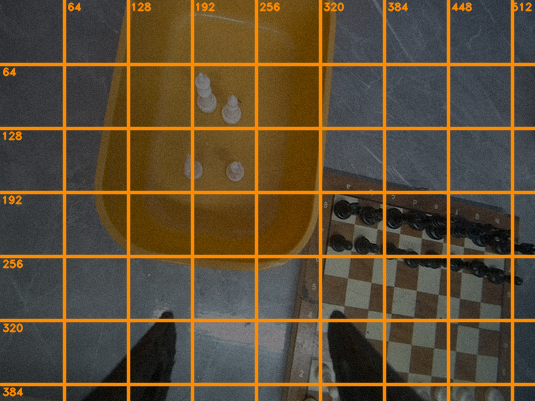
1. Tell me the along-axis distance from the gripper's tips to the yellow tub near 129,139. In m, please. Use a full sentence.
The forward distance from the fingertips along the gripper's axis to the yellow tub near 129,139 is 0.130 metres.
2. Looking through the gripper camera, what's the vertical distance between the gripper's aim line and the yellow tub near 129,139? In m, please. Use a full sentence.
The end-effector-frame vertical offset from the gripper line to the yellow tub near 129,139 comes out to 0.043 metres up.
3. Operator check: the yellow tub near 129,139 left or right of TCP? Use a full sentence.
To line up with the yellow tub near 129,139, the gripper must shift left.
